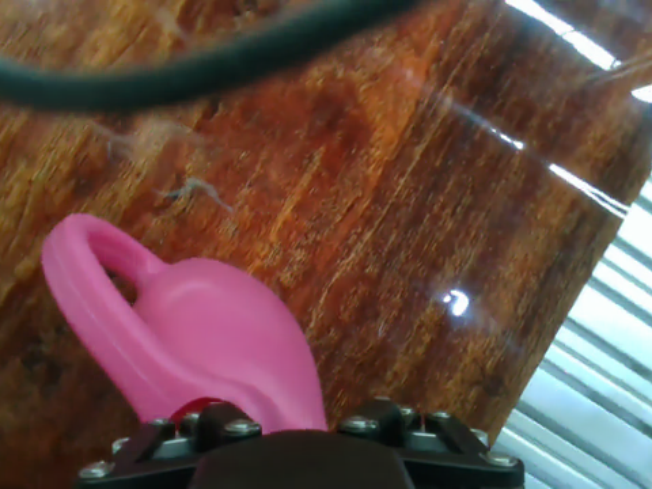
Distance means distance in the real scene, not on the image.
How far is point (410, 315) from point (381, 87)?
0.18 m

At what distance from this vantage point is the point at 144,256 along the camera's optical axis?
1.328ft

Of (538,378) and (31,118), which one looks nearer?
(31,118)

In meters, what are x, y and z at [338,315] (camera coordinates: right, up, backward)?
(0.010, -0.057, -0.493)

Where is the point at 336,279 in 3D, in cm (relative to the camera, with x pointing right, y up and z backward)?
(0.8, -2.8, -49.2)

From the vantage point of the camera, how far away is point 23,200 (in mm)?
461

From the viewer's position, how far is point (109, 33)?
46.5cm

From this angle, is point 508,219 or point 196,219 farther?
point 508,219

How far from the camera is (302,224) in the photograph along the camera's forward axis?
19.19 inches

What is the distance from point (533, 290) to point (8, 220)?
418mm

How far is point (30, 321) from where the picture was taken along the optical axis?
0.46 m

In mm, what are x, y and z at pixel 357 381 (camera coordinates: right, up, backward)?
(26, -110, -497)

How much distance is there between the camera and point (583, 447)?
0.52 metres

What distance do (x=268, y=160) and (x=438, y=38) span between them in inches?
6.64

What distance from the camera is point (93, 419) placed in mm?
470

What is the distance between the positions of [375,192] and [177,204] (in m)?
0.16

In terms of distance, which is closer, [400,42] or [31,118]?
[31,118]

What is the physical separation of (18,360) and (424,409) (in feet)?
1.05

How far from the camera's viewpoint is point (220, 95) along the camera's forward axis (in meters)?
0.48

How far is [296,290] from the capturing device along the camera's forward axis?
0.49m

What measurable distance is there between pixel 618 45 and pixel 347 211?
0.868 feet
